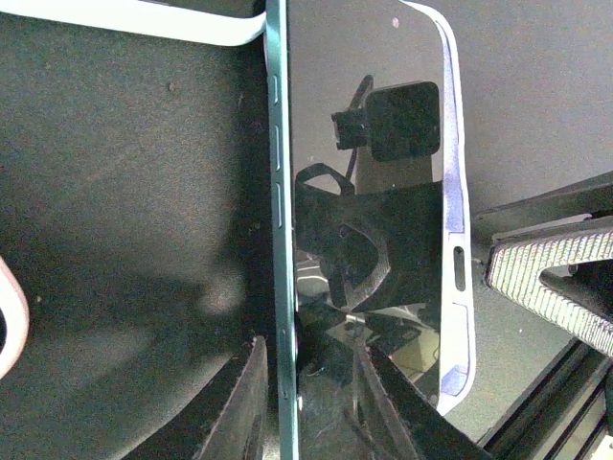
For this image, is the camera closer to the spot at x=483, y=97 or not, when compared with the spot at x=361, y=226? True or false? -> false
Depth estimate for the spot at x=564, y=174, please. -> It's about 0.218 m away.
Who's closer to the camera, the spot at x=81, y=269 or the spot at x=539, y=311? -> The spot at x=81, y=269 is closer.
